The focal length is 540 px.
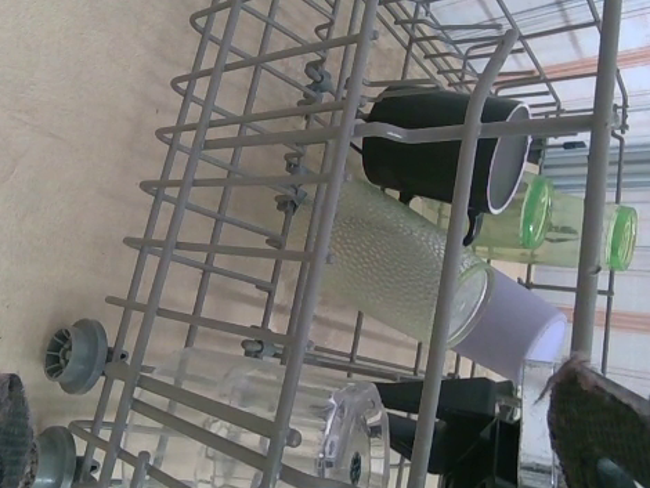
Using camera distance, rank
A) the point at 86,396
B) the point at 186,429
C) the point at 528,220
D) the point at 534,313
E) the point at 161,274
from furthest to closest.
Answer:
the point at 528,220 → the point at 534,313 → the point at 86,396 → the point at 161,274 → the point at 186,429

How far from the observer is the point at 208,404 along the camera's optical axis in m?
0.196

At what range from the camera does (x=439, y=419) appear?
24.3cm

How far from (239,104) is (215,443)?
0.241m

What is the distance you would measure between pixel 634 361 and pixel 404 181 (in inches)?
25.86

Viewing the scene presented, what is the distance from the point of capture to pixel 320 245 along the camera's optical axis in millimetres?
181

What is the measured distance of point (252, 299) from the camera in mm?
383

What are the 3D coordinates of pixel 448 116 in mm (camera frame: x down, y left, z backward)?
(-87, -84, -369)

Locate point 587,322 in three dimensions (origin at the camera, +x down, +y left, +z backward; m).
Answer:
(0.019, -0.065, -0.141)

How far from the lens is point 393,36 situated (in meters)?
0.518

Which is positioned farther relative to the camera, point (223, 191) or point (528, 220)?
point (528, 220)

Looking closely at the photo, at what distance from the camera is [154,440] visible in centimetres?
21.9

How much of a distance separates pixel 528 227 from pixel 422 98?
0.151m

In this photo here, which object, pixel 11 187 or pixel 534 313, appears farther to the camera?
pixel 534 313

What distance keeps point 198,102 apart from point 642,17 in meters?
0.514

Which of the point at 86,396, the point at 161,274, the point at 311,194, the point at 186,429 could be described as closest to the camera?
the point at 186,429

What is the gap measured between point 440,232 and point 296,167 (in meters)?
0.104

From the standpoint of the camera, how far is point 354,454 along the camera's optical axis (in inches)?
8.41

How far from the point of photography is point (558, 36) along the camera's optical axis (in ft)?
2.086

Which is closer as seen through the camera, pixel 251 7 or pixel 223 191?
pixel 223 191

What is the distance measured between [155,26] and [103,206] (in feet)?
0.373

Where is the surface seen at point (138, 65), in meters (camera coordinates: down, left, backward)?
(-0.104, 0.108, -0.300)

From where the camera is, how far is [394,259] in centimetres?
31.6
